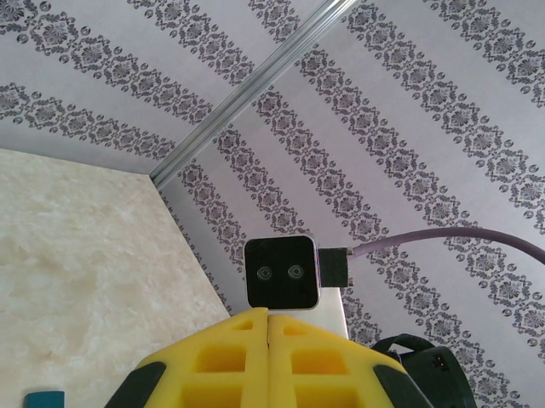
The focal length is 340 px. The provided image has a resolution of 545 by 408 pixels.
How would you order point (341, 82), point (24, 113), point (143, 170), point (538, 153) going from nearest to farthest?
point (24, 113) < point (538, 153) < point (341, 82) < point (143, 170)

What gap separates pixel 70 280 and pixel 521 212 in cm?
75.4

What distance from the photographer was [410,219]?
0.664 meters

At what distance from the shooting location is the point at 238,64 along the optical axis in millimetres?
735

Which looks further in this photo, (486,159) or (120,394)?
(486,159)

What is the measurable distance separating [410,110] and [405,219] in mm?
221

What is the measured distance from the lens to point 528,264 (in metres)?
0.589

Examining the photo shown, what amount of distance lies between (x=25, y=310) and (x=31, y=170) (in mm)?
257

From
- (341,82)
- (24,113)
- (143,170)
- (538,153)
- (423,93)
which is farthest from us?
(143,170)

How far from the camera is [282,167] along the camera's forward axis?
77.5 centimetres

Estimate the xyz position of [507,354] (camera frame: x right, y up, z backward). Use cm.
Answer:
(43.2, -26.7, -59.6)

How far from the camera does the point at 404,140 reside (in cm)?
67.3

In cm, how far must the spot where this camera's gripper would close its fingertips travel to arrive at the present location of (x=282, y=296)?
9.3

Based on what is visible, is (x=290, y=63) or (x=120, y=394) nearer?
(x=120, y=394)

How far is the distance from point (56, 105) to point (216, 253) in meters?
0.456

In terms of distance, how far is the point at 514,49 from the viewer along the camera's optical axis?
23.88 inches

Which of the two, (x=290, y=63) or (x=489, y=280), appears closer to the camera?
(x=489, y=280)

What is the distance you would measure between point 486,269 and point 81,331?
2.219 feet

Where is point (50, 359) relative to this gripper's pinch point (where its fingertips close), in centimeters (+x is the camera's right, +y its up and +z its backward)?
(-25.5, -14.5, -29.6)

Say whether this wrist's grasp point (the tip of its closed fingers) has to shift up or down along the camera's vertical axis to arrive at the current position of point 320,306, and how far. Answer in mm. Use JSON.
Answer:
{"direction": "down", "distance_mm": 21}

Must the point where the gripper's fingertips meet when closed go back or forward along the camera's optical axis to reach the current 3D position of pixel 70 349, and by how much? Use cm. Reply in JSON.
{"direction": "forward", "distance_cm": 32.0}

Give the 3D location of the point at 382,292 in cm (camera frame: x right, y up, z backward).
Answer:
(23.6, -17.6, -68.1)

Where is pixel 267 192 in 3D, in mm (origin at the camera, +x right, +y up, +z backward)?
(2, 33, -787)

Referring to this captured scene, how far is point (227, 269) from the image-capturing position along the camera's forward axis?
32.05 inches

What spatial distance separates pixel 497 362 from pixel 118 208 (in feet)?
2.526

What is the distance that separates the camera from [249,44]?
703mm

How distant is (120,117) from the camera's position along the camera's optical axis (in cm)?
66.5
